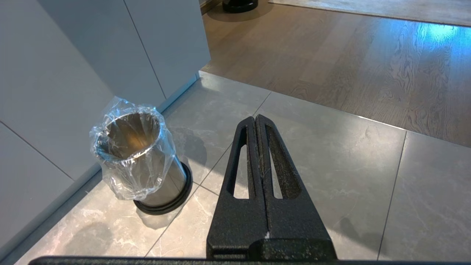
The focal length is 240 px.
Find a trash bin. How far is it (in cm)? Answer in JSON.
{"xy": [141, 161], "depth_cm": 63.5}
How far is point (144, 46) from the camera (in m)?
0.877
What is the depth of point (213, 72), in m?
1.338
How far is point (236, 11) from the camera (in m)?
1.804
